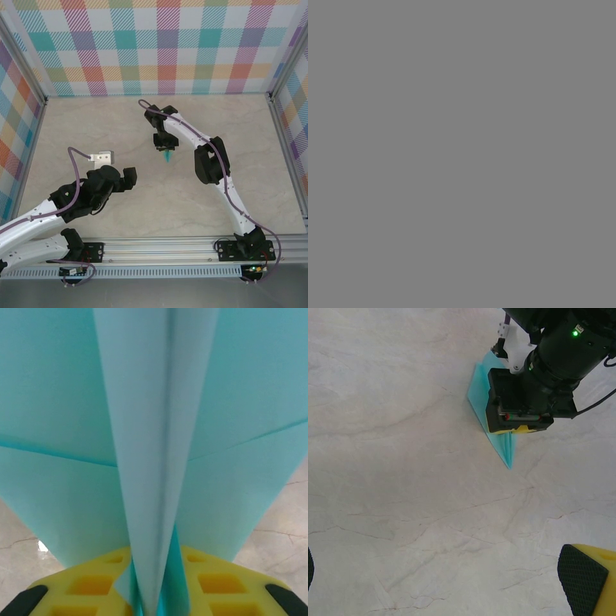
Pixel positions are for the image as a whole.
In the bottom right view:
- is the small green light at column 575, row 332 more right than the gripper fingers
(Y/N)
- Y
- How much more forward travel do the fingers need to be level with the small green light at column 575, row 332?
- I'd say 16.3 centimeters.
